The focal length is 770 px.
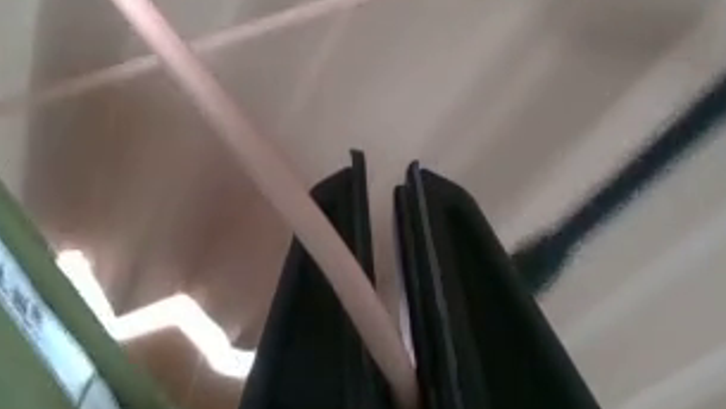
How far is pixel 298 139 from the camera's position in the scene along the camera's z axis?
92.0 centimetres

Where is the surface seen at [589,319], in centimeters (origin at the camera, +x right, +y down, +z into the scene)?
(28.3, 14.6, 97.4)

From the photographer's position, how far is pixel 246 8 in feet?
2.600

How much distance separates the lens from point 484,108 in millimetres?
878

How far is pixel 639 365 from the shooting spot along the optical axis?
39.80 inches

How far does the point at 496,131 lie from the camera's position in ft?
2.970

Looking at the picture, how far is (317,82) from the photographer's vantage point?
864mm

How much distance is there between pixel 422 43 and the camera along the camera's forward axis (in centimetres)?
81.5

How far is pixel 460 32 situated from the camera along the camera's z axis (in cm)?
79.5

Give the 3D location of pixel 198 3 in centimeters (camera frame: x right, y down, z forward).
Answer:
(-16.8, -20.6, 79.5)

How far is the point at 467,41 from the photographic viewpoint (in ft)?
2.643

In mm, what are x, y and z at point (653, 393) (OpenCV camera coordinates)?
(392, 256, 1048)
